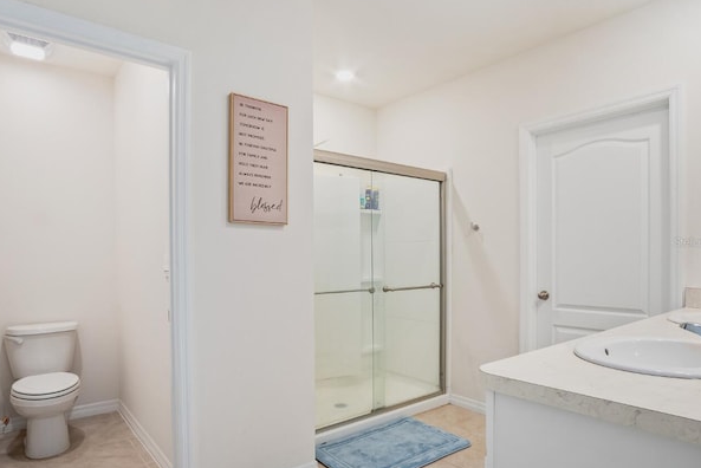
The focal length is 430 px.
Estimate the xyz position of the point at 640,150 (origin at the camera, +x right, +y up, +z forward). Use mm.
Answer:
(1630, 468, 2459)

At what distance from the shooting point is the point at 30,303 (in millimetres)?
2998

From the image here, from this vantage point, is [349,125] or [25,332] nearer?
[25,332]

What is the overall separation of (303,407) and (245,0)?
6.65 ft

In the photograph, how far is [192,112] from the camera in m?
1.89

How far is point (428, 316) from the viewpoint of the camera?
3415mm

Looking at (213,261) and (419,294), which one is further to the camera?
(419,294)

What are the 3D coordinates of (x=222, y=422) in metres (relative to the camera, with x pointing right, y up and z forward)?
(-0.58, -0.86, 1.95)

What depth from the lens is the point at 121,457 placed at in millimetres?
2518

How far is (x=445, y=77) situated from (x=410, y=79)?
0.26m

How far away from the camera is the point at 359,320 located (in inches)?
119

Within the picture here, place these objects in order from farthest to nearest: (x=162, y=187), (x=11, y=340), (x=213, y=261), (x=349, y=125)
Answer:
(x=349, y=125) → (x=11, y=340) → (x=162, y=187) → (x=213, y=261)

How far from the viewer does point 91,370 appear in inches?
127

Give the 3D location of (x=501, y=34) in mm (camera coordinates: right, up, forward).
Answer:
(946, 1244, 2742)

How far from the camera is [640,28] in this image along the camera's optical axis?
2.41 m

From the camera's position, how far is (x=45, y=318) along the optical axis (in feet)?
9.99

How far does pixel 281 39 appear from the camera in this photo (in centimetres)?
220

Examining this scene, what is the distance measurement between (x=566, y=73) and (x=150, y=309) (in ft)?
9.57

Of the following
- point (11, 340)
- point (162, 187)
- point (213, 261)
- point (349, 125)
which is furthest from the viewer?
point (349, 125)

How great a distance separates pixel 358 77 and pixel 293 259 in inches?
72.2

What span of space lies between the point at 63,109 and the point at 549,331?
12.3 feet

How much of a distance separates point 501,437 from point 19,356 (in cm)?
305

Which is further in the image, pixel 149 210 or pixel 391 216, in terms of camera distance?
pixel 391 216
